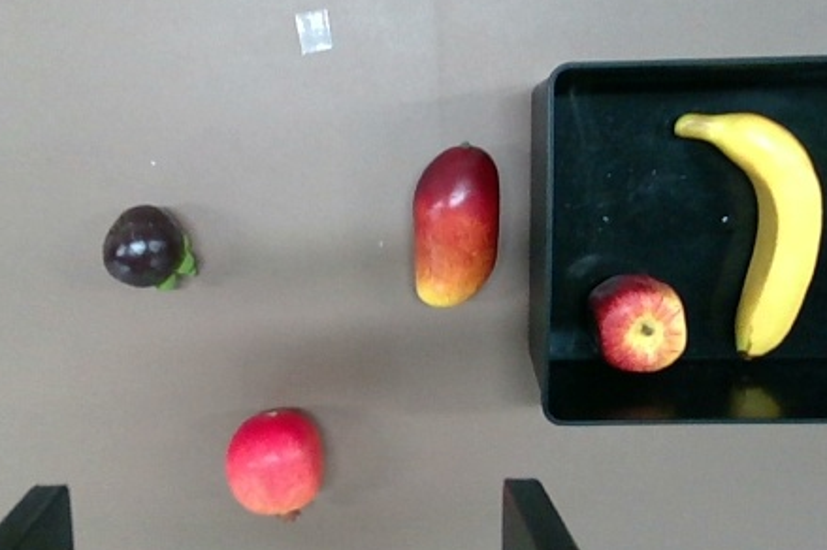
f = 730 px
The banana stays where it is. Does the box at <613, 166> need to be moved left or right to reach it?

right

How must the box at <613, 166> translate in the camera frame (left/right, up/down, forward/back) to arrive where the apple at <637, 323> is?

right by 0 millimetres, down by 113 millimetres, back by 45 millimetres

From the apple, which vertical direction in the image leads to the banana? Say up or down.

up

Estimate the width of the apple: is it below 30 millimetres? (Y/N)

N

